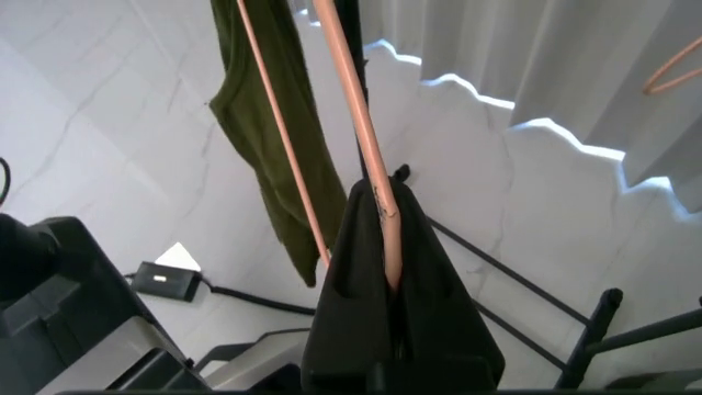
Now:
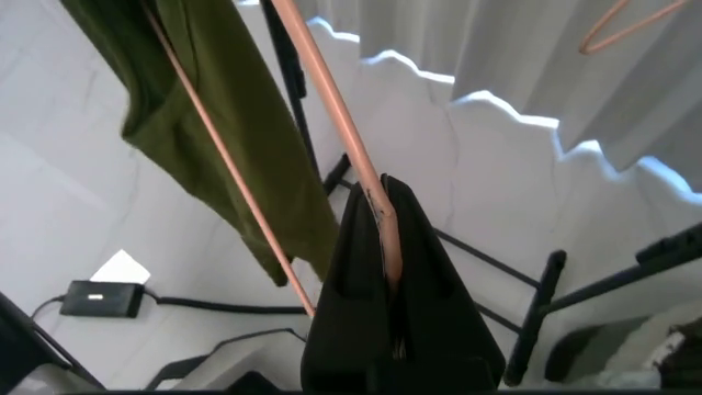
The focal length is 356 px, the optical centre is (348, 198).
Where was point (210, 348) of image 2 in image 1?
[255, 337]
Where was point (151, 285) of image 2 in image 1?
[208, 274]
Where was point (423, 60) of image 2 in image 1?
[484, 85]
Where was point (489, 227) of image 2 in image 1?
[539, 256]
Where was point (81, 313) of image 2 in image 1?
[147, 291]
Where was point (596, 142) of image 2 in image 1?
[666, 178]
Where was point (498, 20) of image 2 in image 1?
[564, 49]
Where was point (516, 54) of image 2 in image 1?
[581, 83]
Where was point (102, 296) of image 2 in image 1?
[165, 279]
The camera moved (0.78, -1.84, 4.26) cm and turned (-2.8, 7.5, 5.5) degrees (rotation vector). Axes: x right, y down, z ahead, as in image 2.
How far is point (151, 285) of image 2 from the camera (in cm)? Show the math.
Match in image 1: (208, 274)
Lens distortion: small
With the camera's turn undone = (208, 274) rotated by (2.8, -7.5, -5.5) degrees = (161, 276)
Parallax in x = 161 - 151 = 10 px
Pixels from centre = 161 - 348 = -187 px
Depth = (focal length * move right - pixels from centre * move ahead) / parallax = (356 * 0.78 - (-187) * 4.26) / 10 = (277.68 - (-796.62)) / 10 = 1074.3 / 10 = 107.4 cm
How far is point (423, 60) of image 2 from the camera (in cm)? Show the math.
Match in image 1: (484, 85)
Lens distortion: small
With the camera's turn undone = (484, 85) rotated by (2.8, -7.5, -5.5) degrees = (423, 60)
Parallax in x = 423 - 423 = 0 px, too small to triangulate
Depth by eye ~ 137.4 cm
